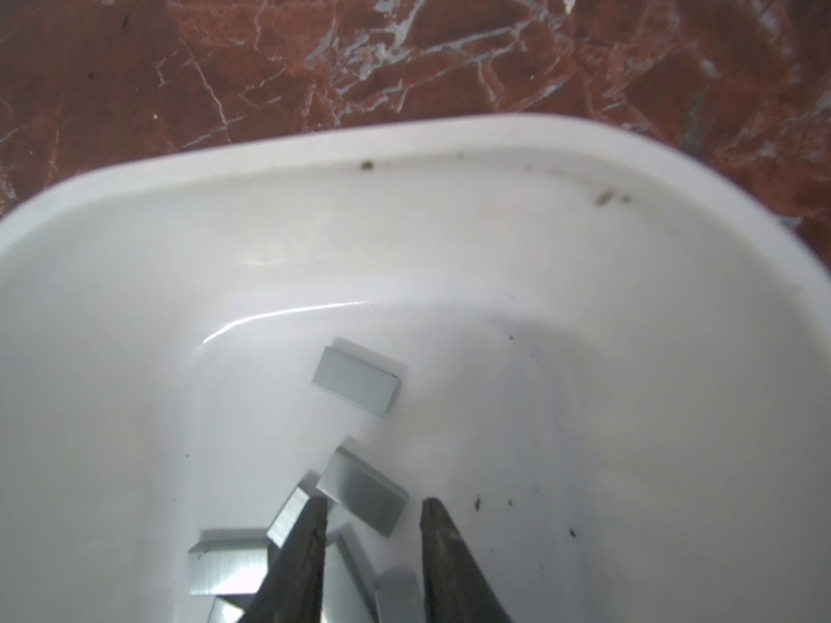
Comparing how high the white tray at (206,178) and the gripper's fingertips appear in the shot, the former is higher.
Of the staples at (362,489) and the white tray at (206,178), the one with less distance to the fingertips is the staples.
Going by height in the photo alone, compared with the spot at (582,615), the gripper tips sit higher.
